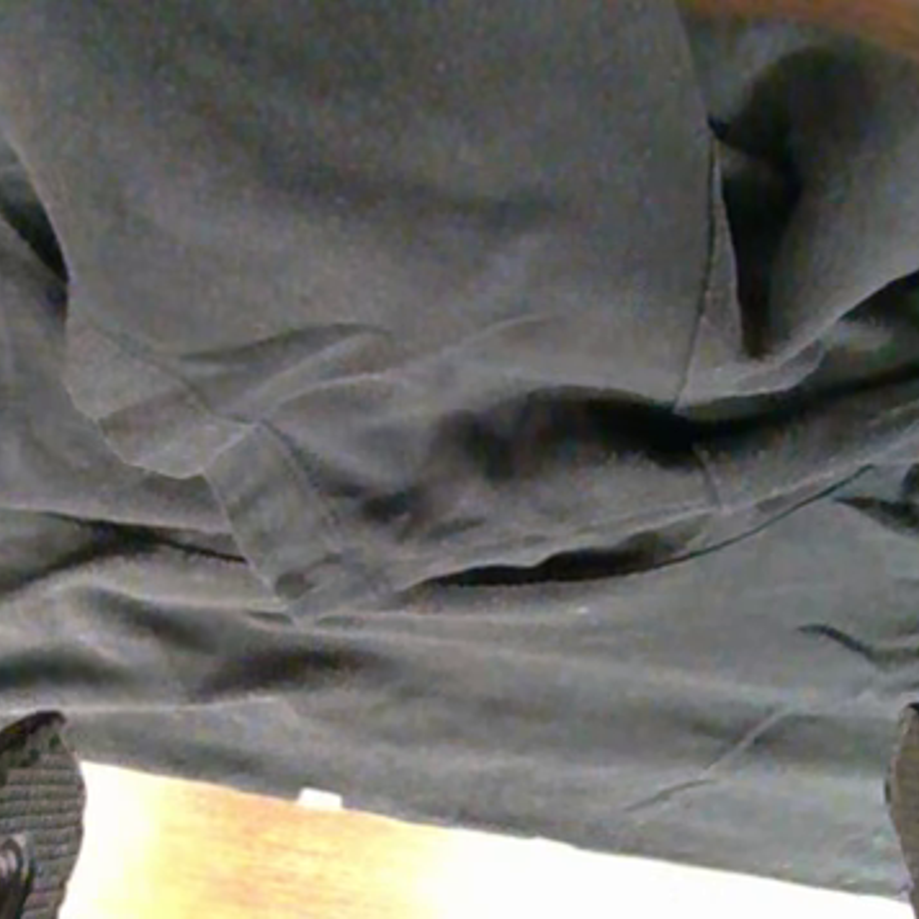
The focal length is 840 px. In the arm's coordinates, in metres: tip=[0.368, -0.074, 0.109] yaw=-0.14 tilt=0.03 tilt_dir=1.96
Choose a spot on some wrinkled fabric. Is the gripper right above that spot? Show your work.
Wrinkled fabric: pixel (436, 379)
Spot straight below the gripper: (496, 422)
Error right in the picture ≈ -0.012 m
Error up in the picture ≈ 0.013 m
Picture right, in the arm's axes = (cos(yaw), sin(yaw)) = (cos(-0.14), sin(-0.14)) = (0.990, -0.140)
Picture up, in the arm's axes = (-sin(yaw), cos(yaw)) = (0.140, 0.990)
Move = error right × picture right + error up × picture up = -0.012 × (0.990, -0.140) + 0.013 × (0.140, 0.990) = (-0.010, 0.015) m
Goal = tip + move = (0.368, -0.074) + (-0.010, 0.015) = (0.358, -0.059) m
Distance to move = √((-0.010)² + 0.015²) = 0.018 m
Lined up (within 0.02 m)? 0.018 < 0.02, so yes
